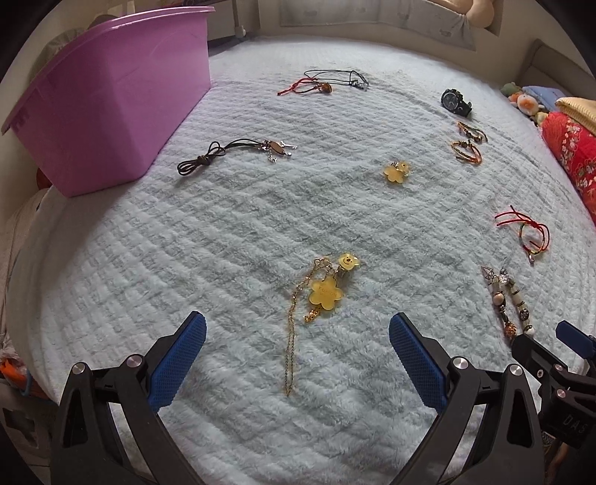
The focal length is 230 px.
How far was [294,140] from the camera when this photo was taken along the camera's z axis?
0.740 feet

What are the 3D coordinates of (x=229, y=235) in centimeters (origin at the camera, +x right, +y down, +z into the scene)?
(-5.0, -1.0, 16.0)

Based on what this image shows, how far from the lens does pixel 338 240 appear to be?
15.7 cm

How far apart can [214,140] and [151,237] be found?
0.139m

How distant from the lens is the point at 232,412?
0.099 meters

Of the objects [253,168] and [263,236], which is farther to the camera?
[253,168]

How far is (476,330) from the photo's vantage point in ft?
0.386

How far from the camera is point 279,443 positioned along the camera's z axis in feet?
0.296

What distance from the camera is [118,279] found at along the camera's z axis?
0.141 m

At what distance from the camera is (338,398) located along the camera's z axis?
10.4 cm

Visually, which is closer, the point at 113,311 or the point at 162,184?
the point at 113,311

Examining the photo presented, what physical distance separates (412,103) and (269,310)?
407 millimetres

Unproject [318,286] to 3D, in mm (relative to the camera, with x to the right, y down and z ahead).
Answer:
(12, 23, 139)

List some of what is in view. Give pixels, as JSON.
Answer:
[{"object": "gold flower necklace", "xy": [323, 293]}]

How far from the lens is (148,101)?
0.172m

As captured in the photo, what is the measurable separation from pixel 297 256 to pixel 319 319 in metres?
0.044

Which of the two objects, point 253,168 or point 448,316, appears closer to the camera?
point 448,316
